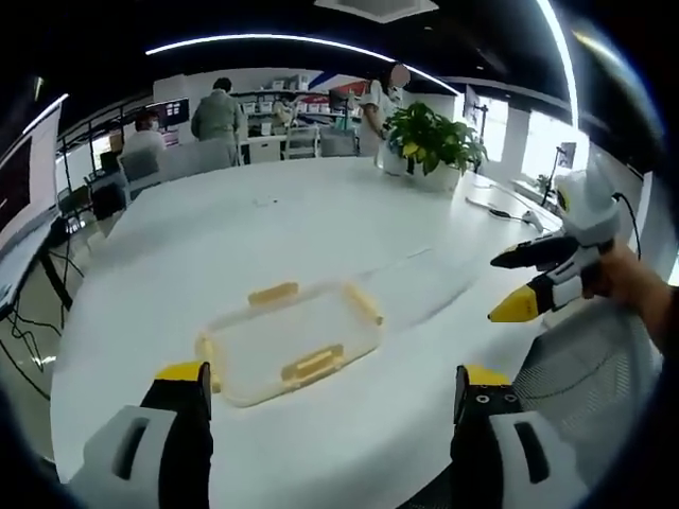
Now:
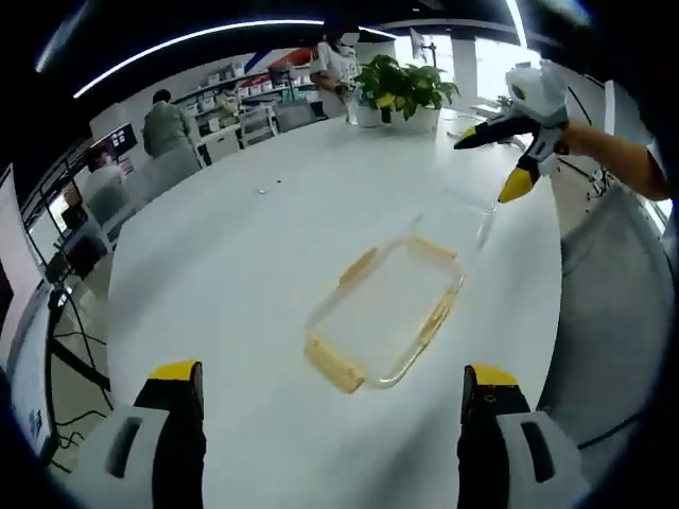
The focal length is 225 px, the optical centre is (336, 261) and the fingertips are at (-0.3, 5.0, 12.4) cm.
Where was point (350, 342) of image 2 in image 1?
[232, 354]
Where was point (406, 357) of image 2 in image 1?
[268, 391]
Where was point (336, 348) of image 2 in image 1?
[216, 352]
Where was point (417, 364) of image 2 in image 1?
[278, 400]
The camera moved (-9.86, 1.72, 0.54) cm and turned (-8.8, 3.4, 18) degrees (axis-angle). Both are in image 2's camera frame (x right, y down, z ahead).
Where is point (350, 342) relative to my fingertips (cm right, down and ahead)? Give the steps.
Same point in image 1: (232, 354)
Lens distortion: too large to triangulate
Depth by eye ~ 20.3 cm
Right of the camera ~ 1.3 cm
Down from the camera ~ 7.6 cm
From the fingertips = (right, down, depth) - fingertips = (1.3, 7.6, 20.3) - (-0.3, 5.0, 12.4) = (1.6, 2.6, 7.9) cm
Is that point where the fingertips would close? no
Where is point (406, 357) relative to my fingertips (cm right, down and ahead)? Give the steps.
Same point in image 1: (268, 391)
Lens distortion: too large to triangulate
Depth by eye ~ 18.1 cm
Right of the camera ~ 6.3 cm
Down from the camera ~ 8.6 cm
From the fingertips = (right, down, depth) - fingertips = (6.3, 8.6, 18.1) - (-0.3, 5.0, 12.4) = (6.6, 3.6, 5.7) cm
Is that point where the fingertips would close? no
